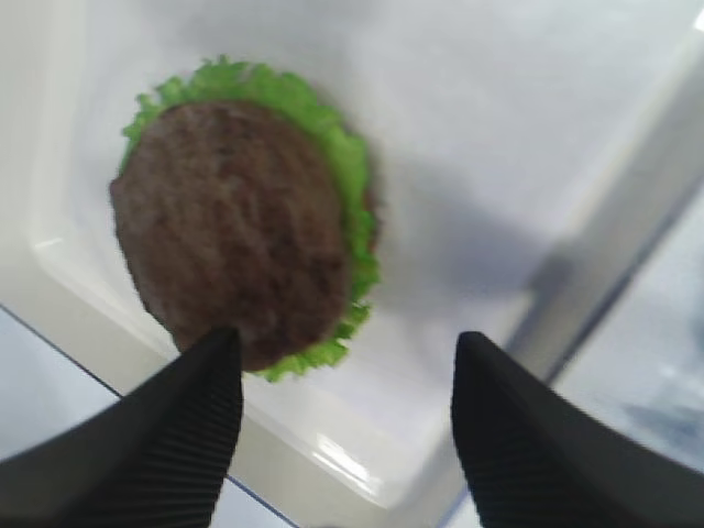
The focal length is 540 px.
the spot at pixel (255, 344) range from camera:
16.2 cm
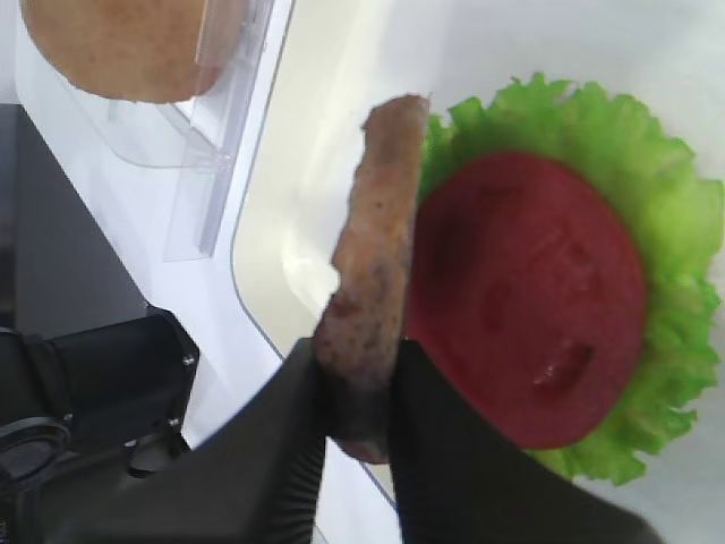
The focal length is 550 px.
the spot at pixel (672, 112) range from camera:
14.6 cm
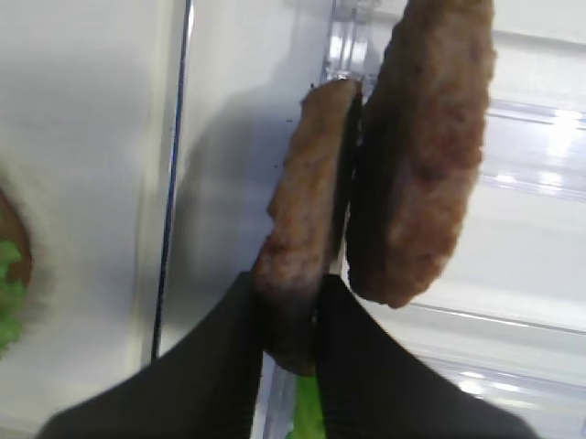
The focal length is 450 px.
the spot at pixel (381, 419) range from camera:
5.6 cm
